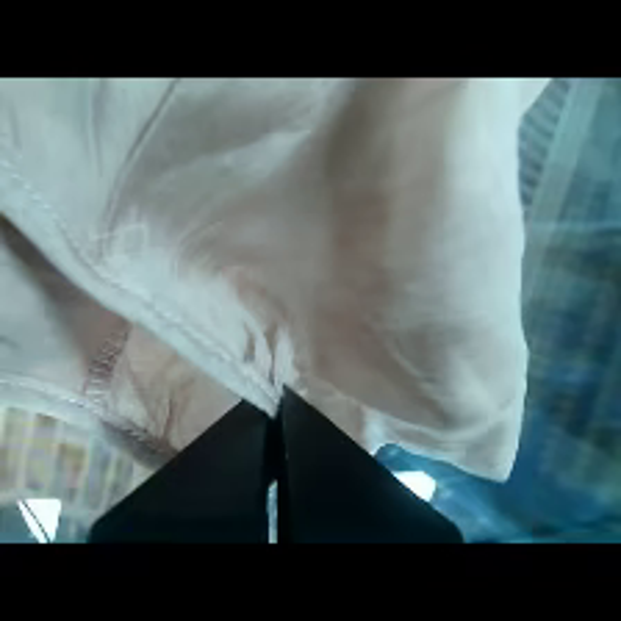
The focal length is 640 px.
depth at the spot at (284, 411)	15cm
closer: the spot at (259, 450) or the spot at (325, 519)	the spot at (325, 519)
measured depth of the spot at (184, 492)	11cm
lens-to-spot at (239, 517) distance	10cm
3D dist the spot at (325, 519) to the spot at (261, 403)	5cm
sensor-to-spot at (261, 403) distance	15cm
distance the spot at (284, 411) to the spot at (203, 475)	4cm
distance camera to the spot at (203, 475)	11cm
